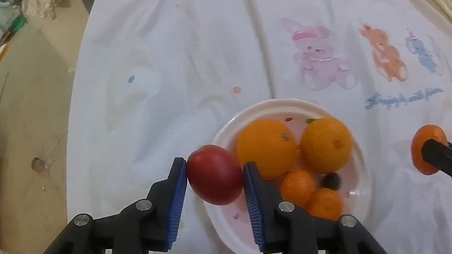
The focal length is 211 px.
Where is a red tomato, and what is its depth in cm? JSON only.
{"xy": [215, 179], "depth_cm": 11.1}
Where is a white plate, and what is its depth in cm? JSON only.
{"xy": [237, 239], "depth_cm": 17.4}
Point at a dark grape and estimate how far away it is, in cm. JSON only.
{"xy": [331, 180], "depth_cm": 20.5}
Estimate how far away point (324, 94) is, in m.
0.269
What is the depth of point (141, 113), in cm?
22.6
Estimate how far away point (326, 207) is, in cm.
17.6
